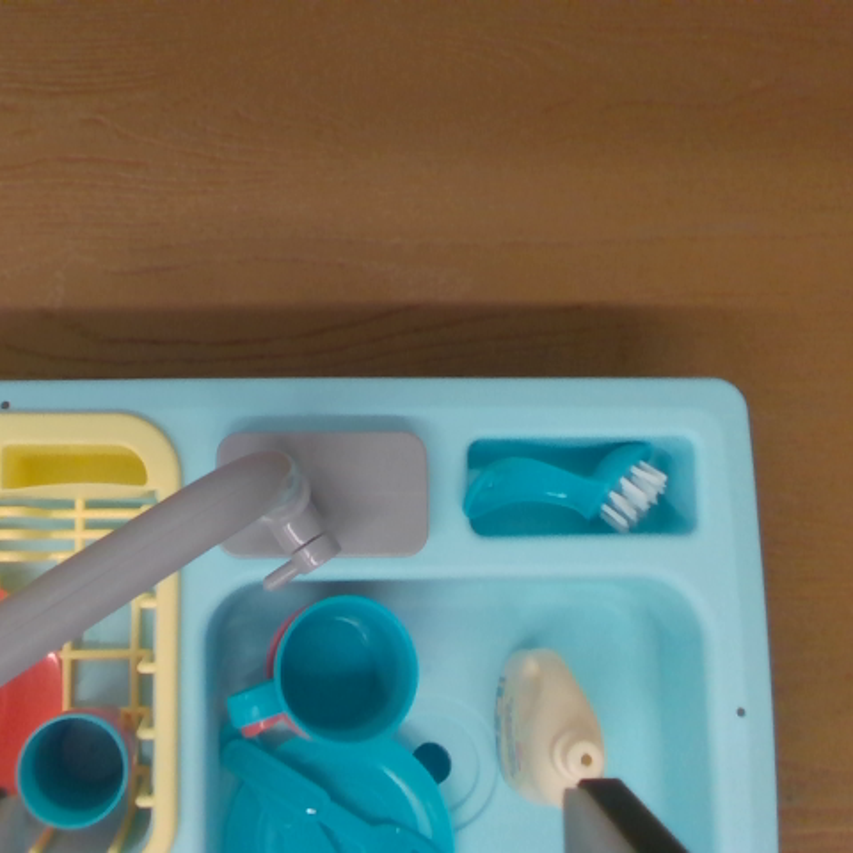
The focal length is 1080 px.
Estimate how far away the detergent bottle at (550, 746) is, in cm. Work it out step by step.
Real size ≈ 6.2 cm
Edges: (550, 651), (550, 805)
Size in the image = 805 - 651 = 154 px
Depth = focal length × real size / size in the image = 1080 × 6.2 / 154 = 43.5 cm
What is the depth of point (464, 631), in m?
0.497
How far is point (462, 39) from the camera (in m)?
0.564
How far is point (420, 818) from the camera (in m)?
0.475
